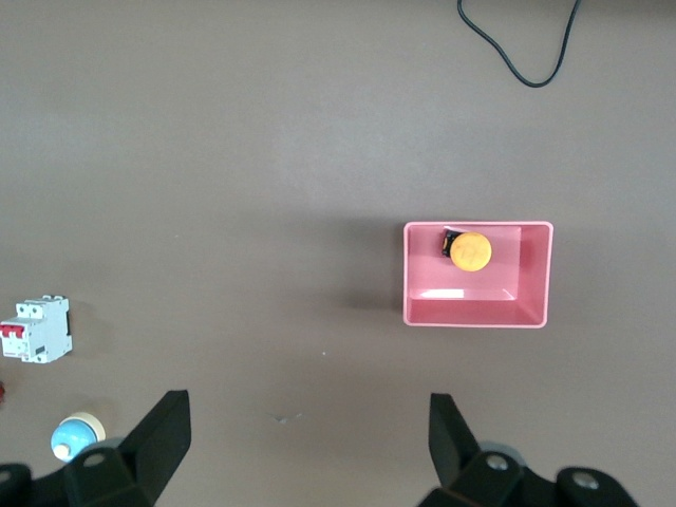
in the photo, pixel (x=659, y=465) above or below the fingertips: below
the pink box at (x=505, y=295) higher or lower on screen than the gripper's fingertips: higher
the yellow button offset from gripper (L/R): right: 5.5 inches
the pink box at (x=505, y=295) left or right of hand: right
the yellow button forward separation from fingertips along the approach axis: 9.3 inches
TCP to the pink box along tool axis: 12.4 inches
